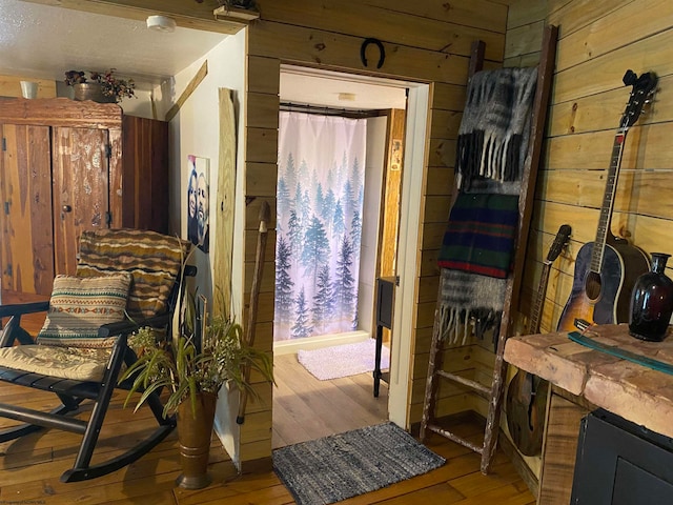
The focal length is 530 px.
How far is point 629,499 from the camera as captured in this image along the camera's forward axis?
43.7 inches

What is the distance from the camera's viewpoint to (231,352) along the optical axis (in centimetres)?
214

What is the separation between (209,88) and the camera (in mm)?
2697

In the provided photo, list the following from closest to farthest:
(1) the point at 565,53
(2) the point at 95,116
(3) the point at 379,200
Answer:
(1) the point at 565,53
(2) the point at 95,116
(3) the point at 379,200

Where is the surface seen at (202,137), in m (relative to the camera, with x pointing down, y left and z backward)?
(-0.63, 0.73, -2.85)

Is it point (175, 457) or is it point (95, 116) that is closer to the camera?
point (175, 457)

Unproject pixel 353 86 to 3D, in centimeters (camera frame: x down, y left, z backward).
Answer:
(-97, -10, -307)

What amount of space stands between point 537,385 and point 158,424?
1.90 m

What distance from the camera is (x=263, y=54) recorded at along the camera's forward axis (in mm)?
2113

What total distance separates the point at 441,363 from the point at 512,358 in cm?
146

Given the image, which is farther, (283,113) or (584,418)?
(283,113)

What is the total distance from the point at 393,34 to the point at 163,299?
5.75ft

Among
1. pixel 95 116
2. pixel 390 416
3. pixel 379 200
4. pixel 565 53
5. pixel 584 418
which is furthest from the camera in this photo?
pixel 379 200

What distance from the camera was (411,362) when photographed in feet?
8.95

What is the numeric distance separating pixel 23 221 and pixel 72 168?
1.70 feet

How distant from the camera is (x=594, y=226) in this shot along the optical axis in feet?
6.71

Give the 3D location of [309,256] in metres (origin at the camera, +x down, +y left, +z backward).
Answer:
(0.03, 0.21, -4.11)

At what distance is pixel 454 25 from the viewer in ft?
8.20

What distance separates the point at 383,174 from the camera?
13.4 feet

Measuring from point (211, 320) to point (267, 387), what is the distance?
0.40 m

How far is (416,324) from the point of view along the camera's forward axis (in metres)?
2.69

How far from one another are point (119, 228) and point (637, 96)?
9.28ft
